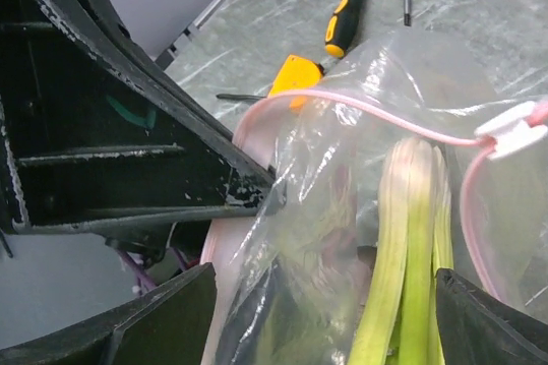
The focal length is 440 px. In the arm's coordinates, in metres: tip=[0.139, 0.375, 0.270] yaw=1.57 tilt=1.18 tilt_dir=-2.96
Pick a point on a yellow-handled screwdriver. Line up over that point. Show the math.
Yellow-handled screwdriver: pixel (342, 28)
Where the gripper would land: (340, 280)
Error right in the picture: about -0.089 m
Error up in the picture: about 0.289 m
Picture right, in the arm's axes = (cos(yaw), sin(yaw)) = (cos(1.57), sin(1.57)) = (0.001, 1.000)
Picture up, in the arm's axes = (-sin(yaw), cos(yaw)) = (-1.000, 0.001)
Move = error right * picture right + error up * picture up = -0.089 * (0.001, 1.000) + 0.289 * (-1.000, 0.001) = (-0.289, -0.089) m
Target = tip + move = (0.139, 0.375) + (-0.289, -0.089) = (-0.150, 0.286) m
Length of the move = sqrt((-0.289)^2 + (-0.089)^2) = 0.302 m
Lined up to begin with (within 0.02 m)? 0.302 >= 0.02, so no
